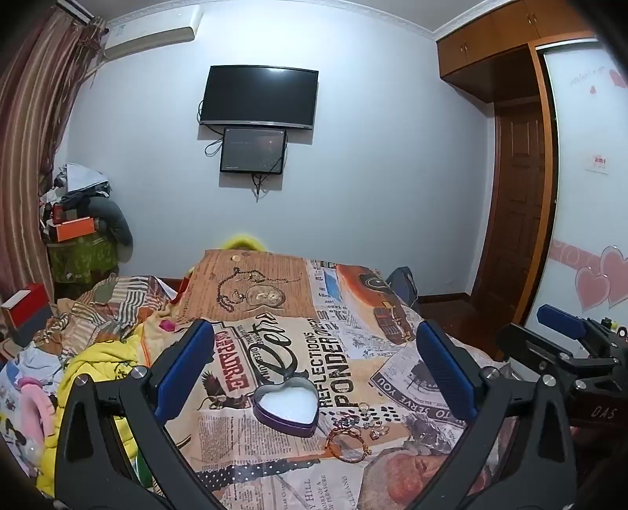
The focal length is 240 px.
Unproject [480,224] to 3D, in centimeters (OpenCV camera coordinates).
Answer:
(160.6, -27.6, 193.6)

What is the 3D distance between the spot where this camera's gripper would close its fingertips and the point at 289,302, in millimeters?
636

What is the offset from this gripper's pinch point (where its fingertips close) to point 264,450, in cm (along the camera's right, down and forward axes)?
(-6.7, 22.8, 10.5)

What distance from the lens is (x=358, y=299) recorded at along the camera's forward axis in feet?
2.74

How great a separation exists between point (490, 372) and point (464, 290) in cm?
255.9

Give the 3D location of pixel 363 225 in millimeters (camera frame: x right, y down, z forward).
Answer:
(348, -199, 1710)

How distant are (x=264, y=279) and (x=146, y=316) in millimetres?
518

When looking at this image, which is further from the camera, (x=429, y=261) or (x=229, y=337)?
(x=429, y=261)

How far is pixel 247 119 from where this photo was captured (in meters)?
1.29

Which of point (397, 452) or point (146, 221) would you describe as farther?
point (146, 221)

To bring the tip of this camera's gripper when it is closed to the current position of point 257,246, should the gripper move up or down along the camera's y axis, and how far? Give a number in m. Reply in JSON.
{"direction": "up", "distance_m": 0.081}

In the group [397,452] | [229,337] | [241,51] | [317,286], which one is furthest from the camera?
[241,51]

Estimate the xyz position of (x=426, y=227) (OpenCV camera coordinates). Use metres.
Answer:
(0.911, -0.210, 1.818)

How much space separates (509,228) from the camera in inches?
61.83

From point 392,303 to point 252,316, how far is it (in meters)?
0.49

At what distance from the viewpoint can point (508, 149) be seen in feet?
4.89

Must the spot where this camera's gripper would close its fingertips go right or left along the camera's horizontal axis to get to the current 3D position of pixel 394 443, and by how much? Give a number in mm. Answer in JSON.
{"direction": "right", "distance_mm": 119}

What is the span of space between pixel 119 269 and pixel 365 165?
2033 millimetres

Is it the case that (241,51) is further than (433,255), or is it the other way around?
(433,255)

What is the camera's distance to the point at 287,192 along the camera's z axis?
1.55 m

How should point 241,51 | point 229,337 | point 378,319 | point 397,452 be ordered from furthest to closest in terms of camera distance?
point 241,51, point 378,319, point 229,337, point 397,452

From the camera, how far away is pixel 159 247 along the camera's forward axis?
1.46m

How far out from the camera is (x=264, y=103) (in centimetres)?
128.4

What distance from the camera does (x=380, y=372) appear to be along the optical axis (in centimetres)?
41.5

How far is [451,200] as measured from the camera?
1.80 metres

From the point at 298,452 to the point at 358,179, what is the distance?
1607mm

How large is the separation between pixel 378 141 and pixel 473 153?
1023 mm
